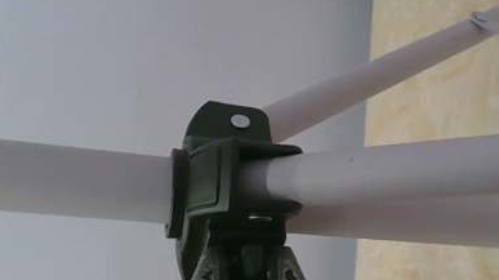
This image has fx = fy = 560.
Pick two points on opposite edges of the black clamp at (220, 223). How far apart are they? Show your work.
Physical span ≈ 3.2 cm
Opposite edges: (169, 219), (285, 228)
Span in the image = √((285 - 169)² + (228 - 219)²) = 116 px
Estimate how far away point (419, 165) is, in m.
0.122
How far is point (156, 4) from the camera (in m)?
0.694
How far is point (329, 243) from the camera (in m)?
0.727
